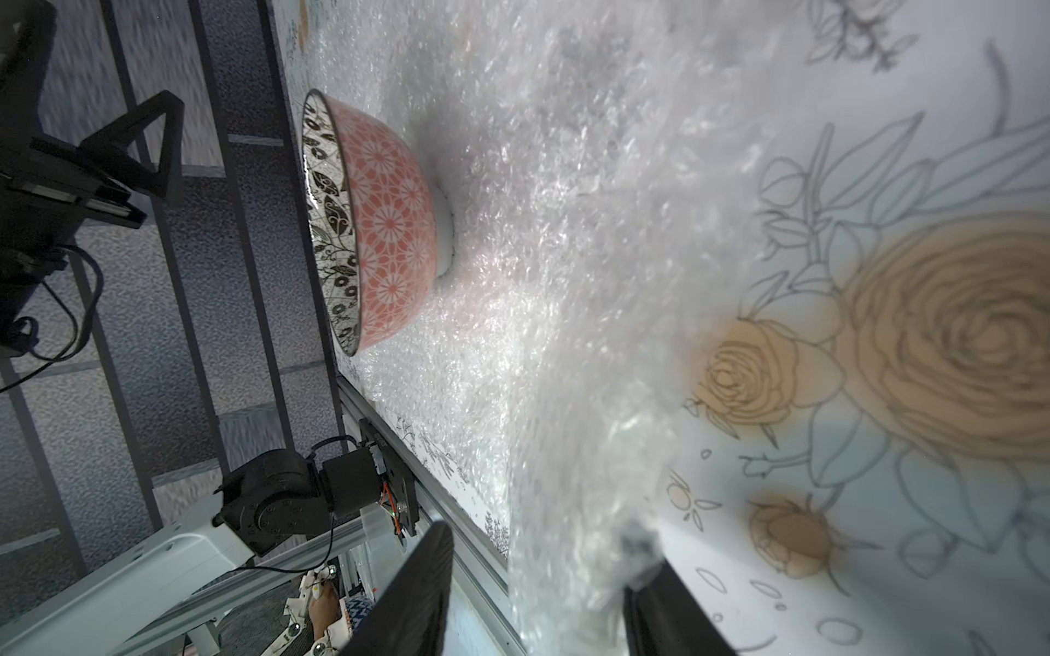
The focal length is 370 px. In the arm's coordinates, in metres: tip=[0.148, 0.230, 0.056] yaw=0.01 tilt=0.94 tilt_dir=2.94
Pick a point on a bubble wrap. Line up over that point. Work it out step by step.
Bubble wrap: at (585, 124)
Spot straight below the gripper: (644, 471)
Offset right in the picture ≈ -0.032 m
Offset up in the picture ≈ 0.101 m
Picture right, in the arm's axes = (cos(yaw), sin(yaw)) = (cos(0.01), sin(0.01)) = (1.000, 0.010)
Picture up, in the arm's axes = (-sin(yaw), cos(yaw)) = (-0.010, 1.000)
Move = offset right · picture right + offset up · picture up = -0.032 · (1.000, 0.010) + 0.101 · (-0.010, 1.000) = (-0.033, 0.101) m
Target = tip + move = (0.148, 0.230) + (-0.033, 0.101) = (0.115, 0.331) m
Length of the move = √((-0.033)² + 0.101²) = 0.106 m
Lined up before moving (within 0.02 m)? 0.106 ≥ 0.02, so no
